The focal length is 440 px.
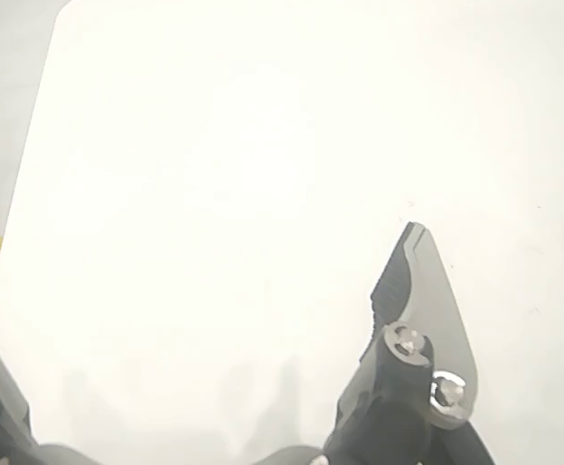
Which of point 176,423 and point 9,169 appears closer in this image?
point 176,423

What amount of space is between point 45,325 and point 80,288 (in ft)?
0.110

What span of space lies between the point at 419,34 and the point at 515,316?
0.273 m

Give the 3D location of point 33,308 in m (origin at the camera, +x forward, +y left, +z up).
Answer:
(0.273, 0.169, -0.054)

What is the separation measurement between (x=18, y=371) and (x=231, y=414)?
0.138 m

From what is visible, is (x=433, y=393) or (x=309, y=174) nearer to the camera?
(x=433, y=393)

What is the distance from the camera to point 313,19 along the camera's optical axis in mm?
440

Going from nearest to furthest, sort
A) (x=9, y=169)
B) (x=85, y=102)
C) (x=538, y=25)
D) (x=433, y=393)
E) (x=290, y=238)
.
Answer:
(x=433, y=393)
(x=290, y=238)
(x=85, y=102)
(x=538, y=25)
(x=9, y=169)

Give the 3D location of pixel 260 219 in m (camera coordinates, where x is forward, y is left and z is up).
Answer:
(0.316, 0.015, 0.009)

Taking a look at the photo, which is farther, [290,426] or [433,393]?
[290,426]

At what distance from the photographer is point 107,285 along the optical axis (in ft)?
0.935

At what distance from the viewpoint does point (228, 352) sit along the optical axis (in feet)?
0.873

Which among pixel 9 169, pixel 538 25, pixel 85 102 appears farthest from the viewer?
pixel 9 169

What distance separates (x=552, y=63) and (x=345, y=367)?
326mm

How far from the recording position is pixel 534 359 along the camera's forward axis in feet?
0.898

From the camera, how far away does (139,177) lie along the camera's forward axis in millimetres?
334

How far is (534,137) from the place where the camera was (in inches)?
14.19

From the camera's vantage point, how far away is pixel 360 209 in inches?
12.73

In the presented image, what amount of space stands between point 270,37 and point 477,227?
259mm

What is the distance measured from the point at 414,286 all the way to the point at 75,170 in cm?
31.2

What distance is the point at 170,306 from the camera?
0.279m

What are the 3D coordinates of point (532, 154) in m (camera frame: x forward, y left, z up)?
(0.352, -0.180, 0.057)

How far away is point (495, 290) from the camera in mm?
295
